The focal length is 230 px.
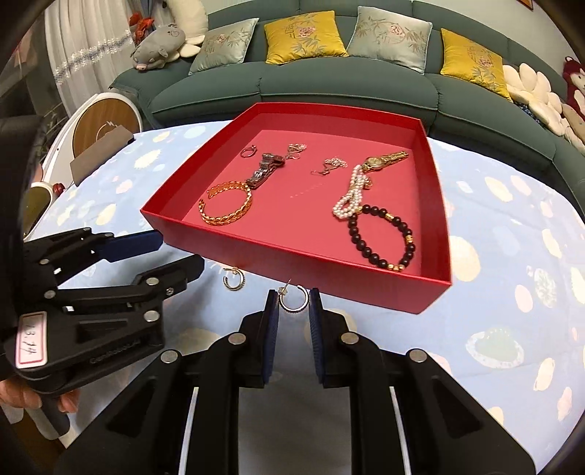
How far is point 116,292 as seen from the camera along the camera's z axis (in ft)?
0.268

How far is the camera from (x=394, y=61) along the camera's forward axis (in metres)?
0.762

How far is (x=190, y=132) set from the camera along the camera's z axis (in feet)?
1.242

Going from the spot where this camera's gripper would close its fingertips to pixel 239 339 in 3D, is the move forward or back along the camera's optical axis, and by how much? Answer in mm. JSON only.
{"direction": "back", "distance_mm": 51}

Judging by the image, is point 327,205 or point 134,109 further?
point 134,109

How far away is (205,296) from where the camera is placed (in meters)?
0.165

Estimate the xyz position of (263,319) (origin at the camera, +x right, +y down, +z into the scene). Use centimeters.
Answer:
(-1.3, 3.6, 9.5)

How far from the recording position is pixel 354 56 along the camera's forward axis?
33.35 inches

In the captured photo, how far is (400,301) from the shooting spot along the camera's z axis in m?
0.131

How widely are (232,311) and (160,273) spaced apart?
0.063 meters

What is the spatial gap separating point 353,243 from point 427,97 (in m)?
0.788

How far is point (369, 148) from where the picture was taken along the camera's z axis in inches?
10.56

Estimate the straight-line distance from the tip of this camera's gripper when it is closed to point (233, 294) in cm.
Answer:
5.9

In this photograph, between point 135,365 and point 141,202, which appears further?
point 141,202

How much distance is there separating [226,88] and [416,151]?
88.9cm

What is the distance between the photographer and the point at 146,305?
0.292 ft

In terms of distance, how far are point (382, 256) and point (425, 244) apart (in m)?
0.039

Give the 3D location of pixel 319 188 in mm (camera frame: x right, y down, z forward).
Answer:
(27, -51, 229)

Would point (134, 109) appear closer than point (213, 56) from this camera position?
Yes

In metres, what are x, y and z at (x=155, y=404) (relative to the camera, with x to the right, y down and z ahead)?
(-0.040, 0.048, 0.042)

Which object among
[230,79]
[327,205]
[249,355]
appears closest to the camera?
[249,355]

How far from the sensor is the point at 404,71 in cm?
67.1

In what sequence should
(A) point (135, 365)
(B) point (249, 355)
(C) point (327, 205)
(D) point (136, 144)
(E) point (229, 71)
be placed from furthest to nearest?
(E) point (229, 71) > (D) point (136, 144) > (C) point (327, 205) > (A) point (135, 365) > (B) point (249, 355)

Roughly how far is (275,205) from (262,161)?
6.3 centimetres

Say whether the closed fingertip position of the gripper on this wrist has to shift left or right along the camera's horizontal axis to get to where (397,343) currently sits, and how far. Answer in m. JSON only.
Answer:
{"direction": "right", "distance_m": 0.070}

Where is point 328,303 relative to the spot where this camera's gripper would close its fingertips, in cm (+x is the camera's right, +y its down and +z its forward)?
(2.4, 1.0, 2.4)

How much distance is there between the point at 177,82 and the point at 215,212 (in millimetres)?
1383
